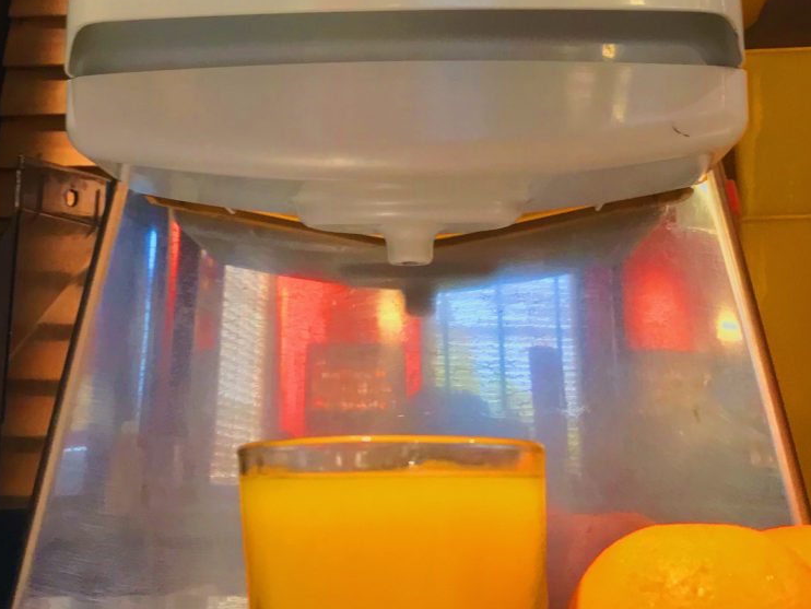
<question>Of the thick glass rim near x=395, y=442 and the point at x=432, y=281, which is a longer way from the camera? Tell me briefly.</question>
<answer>The point at x=432, y=281, I'd say.</answer>
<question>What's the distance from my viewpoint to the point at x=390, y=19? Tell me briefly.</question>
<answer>531 mm.</answer>
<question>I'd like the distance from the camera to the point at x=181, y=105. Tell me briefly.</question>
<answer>Close to 546 mm.</answer>
